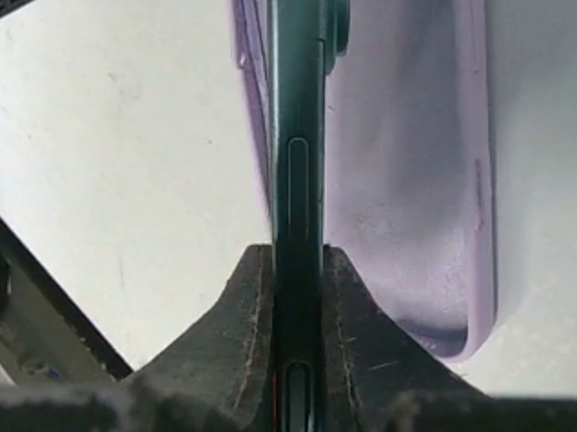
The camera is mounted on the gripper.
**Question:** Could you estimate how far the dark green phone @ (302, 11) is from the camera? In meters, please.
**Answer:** Around 0.090 m.

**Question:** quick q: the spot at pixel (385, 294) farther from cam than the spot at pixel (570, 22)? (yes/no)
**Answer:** Yes.

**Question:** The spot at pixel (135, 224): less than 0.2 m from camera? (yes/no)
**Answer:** No.

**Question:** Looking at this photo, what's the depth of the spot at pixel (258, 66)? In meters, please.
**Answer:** The spot at pixel (258, 66) sits about 0.221 m away.

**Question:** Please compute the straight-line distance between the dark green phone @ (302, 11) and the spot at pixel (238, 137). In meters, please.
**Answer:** Around 0.152 m, point to point.

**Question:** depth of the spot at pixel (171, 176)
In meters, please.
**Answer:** The spot at pixel (171, 176) sits about 0.278 m away.

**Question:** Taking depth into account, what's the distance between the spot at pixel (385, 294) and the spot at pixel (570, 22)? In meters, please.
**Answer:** That's roughly 0.101 m.

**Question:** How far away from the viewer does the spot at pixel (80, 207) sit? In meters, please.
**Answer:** Estimated at 0.339 m.

